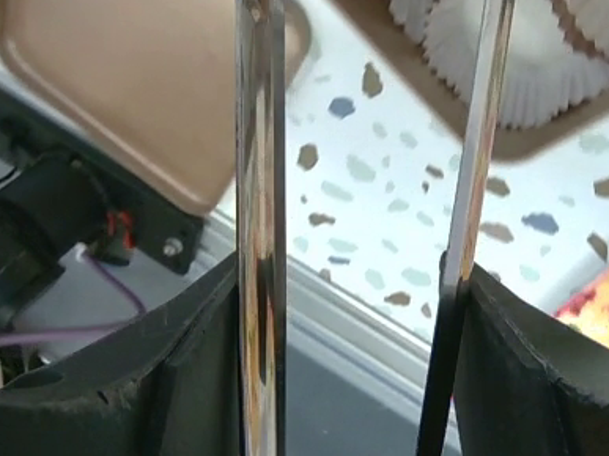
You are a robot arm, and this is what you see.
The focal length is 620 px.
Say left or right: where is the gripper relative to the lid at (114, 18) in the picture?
right
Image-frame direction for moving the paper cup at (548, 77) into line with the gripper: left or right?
left
